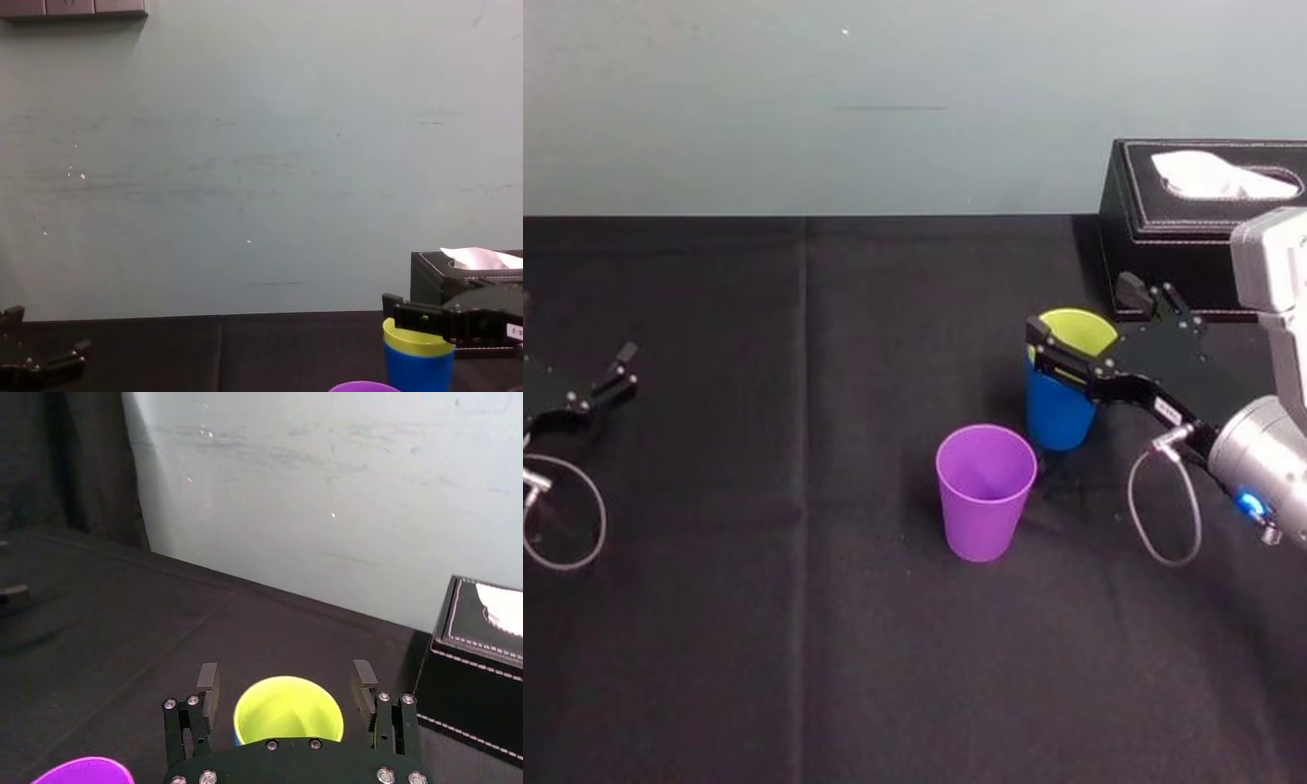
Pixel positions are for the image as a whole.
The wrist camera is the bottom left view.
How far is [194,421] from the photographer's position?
0.753 m

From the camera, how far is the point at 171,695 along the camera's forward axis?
0.321 m

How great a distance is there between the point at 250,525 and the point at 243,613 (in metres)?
0.409

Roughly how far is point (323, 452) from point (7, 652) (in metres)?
0.594

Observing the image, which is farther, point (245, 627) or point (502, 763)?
point (245, 627)

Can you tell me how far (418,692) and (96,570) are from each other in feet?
1.711

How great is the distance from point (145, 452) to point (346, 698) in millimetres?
857

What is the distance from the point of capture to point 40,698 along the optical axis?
0.317 m

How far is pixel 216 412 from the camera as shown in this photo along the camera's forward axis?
712 millimetres

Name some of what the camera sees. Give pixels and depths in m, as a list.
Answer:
- yellow-green cup (287,711): 0.233 m

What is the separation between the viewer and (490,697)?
0.790 ft

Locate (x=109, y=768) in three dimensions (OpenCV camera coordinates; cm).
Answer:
(-8.6, 9.7, 17.7)

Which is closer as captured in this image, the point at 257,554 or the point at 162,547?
the point at 257,554

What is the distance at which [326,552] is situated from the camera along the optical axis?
721 millimetres

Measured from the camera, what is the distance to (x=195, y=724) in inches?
5.76

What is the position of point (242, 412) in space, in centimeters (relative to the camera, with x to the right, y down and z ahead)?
(-4.8, -38.3, 67.9)

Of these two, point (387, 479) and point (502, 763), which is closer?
point (502, 763)

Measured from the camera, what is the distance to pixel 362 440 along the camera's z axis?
577 mm
